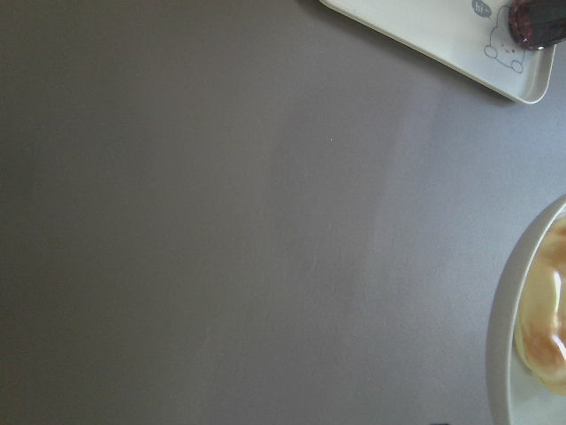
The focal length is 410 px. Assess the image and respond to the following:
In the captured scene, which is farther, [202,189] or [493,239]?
[493,239]

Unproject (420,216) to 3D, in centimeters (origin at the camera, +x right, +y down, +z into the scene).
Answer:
(13.5, 0.2, 40.4)

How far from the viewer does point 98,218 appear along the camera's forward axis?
29.0 cm

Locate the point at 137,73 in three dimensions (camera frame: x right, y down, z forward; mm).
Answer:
(-106, -103, 299)

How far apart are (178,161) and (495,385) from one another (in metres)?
0.246

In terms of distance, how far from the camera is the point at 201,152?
0.318 meters

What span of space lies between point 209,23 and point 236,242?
172 millimetres

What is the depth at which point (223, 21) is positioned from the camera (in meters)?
0.323

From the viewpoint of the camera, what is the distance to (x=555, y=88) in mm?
479

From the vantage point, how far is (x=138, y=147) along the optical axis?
300 millimetres

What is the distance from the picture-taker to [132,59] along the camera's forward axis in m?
0.297

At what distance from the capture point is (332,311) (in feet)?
1.204

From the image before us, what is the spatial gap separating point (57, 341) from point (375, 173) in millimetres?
289

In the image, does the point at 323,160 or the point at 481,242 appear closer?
the point at 323,160

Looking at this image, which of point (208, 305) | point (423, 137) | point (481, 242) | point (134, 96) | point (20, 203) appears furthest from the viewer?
point (481, 242)

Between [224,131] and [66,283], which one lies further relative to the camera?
[224,131]

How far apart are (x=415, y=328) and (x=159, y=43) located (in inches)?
13.39

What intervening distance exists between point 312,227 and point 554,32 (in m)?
0.328

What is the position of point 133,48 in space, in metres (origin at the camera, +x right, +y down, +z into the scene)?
(-0.108, -0.121, 0.298)

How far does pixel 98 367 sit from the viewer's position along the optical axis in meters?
0.293

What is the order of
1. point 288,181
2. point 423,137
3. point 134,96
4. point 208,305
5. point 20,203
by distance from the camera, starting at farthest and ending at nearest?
1. point 423,137
2. point 288,181
3. point 208,305
4. point 134,96
5. point 20,203

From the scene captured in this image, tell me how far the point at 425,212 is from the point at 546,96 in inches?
8.76

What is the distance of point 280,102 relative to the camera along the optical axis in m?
0.343
